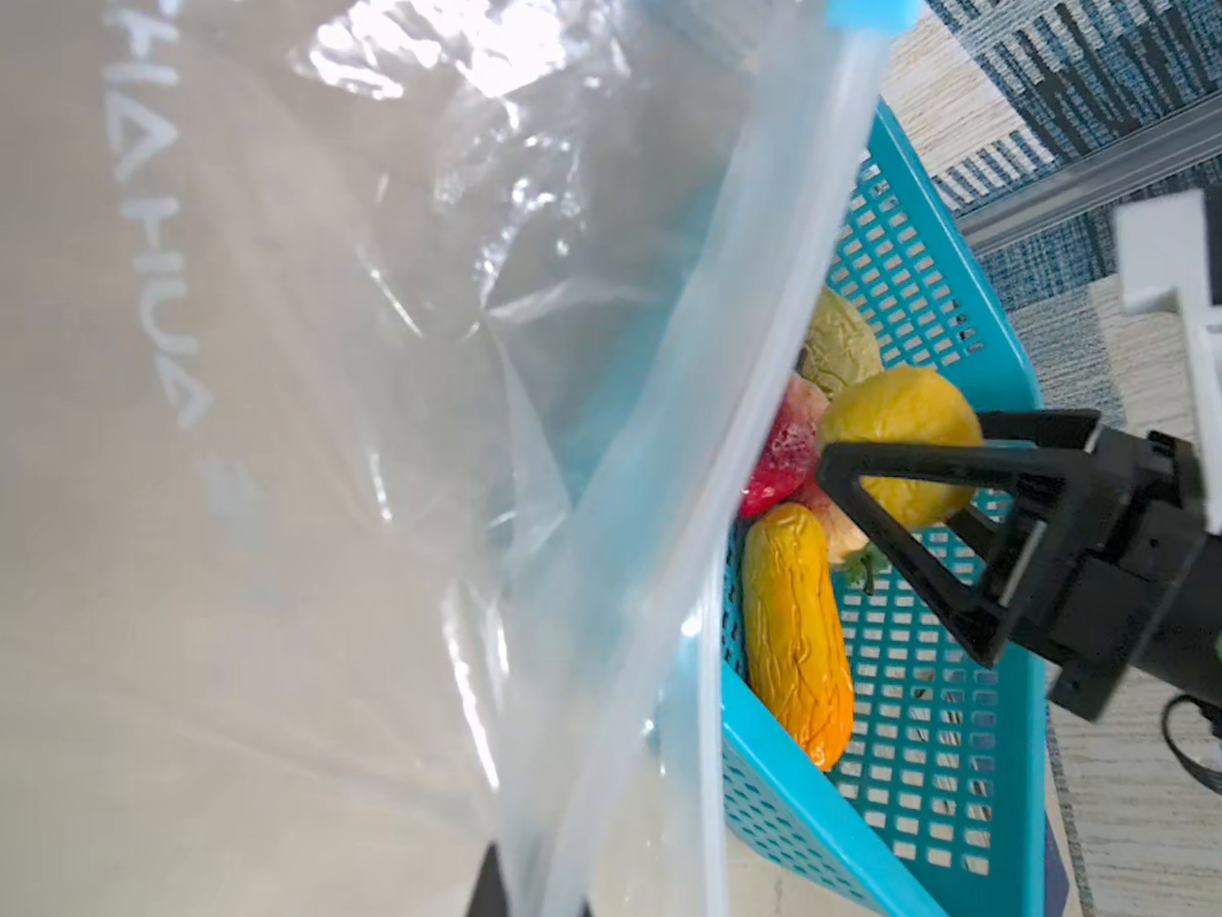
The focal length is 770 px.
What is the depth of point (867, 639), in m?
0.395
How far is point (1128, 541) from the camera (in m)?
0.229
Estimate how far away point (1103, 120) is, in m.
0.662
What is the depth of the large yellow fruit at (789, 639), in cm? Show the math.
Actual span ≈ 4.2 cm
Opposite edges: (745, 647), (841, 630)
Span in the image = √((841 − 745)² + (647 − 630)²) = 97 px
Distance from the camera = focal length × actual span ÷ span in the image = 770 × 4.2 ÷ 97 = 33.3 cm
